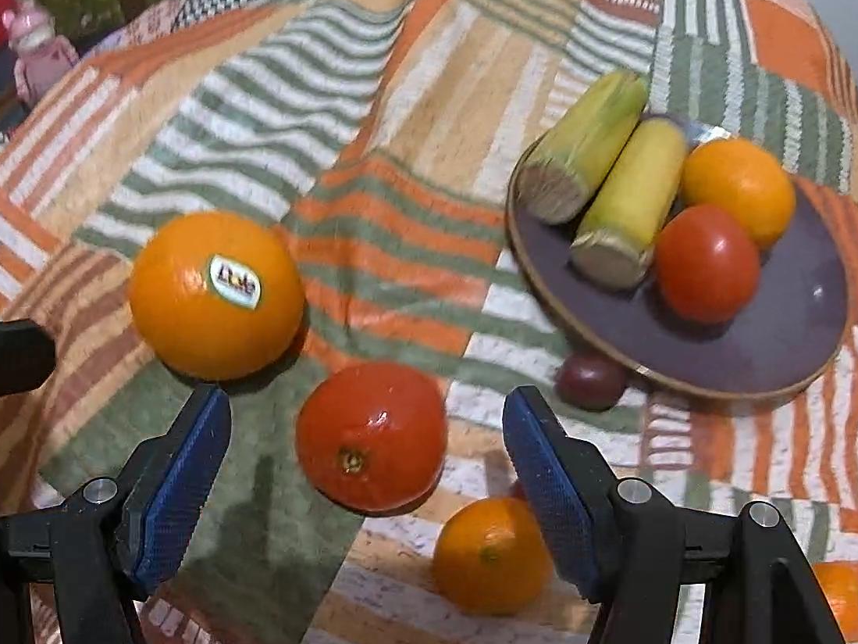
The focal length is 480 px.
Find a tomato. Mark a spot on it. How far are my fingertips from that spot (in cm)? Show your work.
Where the fingertips would meet: at (368, 409), depth ≈ 12.9 cm
Tomato: at (371, 436), depth ≈ 12.2 cm
Ahead = object depth − fingertip depth = 12.2 − 12.9 = -0.7 cm
Right of the fingertips ≈ 0.1 cm
Down from the fingertips ≈ 0.6 cm
Total distance = √(ahead² + right² + down²) = √((-0.7)² + 0.1² + 0.6²) = 0.9 cm
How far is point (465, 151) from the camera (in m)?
0.251
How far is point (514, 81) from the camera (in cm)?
29.9
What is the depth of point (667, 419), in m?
0.144
